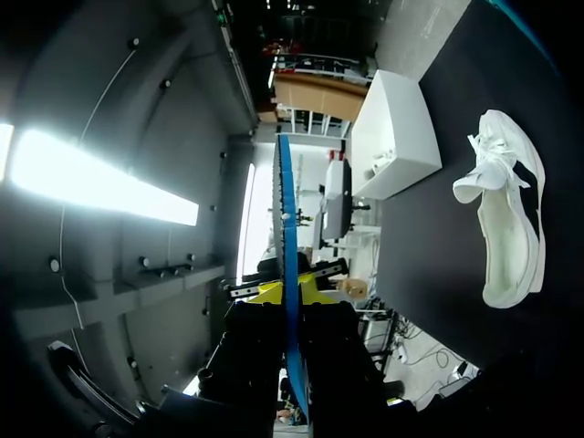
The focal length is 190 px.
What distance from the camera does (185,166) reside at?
3.23 metres

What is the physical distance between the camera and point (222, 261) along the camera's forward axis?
4804mm

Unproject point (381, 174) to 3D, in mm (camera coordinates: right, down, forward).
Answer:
(236, -109, 471)

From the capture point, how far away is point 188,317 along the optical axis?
3.52 metres

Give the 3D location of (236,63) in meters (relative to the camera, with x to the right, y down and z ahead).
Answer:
(-1.139, -3.049, 2.863)

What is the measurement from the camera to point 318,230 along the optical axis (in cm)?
318.6

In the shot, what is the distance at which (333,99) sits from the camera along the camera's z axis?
2971mm

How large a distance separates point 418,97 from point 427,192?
0.28 m

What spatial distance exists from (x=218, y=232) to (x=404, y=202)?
4.94 meters

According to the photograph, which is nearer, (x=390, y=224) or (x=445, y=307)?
(x=445, y=307)

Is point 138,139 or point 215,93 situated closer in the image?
point 138,139

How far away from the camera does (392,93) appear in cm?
38.1

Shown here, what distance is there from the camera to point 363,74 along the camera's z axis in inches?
100.64

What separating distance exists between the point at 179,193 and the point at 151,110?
1.65 metres

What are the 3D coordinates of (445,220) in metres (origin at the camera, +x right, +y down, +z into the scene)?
(0.348, 0.011, 0.342)

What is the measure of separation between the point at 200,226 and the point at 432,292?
14.734ft

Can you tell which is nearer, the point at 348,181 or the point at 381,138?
the point at 381,138

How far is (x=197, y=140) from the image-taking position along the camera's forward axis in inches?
136.02

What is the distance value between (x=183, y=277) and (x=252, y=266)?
2.20m

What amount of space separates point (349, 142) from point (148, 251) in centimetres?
512.4

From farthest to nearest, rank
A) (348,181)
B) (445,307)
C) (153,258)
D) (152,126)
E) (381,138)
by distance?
(153,258) > (152,126) > (348,181) > (381,138) > (445,307)

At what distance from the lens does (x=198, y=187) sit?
3.84 metres

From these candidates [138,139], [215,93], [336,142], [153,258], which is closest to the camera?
[138,139]
